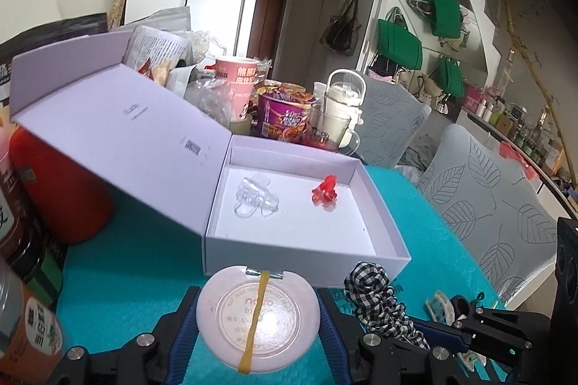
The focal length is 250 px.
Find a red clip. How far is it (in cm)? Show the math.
Position in the image: (324, 194)
Edge pixels: (324, 179), (324, 204)
Size in the image = 204 - 179 = 25 px
Actual size ≈ 3.9 cm
Distance from the camera = focal length · actual size / size in the image = 250 · 3.9 / 25 = 39.0 cm
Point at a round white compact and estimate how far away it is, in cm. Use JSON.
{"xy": [289, 317], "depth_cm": 10.1}
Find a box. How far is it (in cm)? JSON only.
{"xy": [97, 110], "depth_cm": 19.5}
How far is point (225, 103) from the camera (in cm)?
39.4
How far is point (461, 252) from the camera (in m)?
0.340
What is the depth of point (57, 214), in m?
0.210
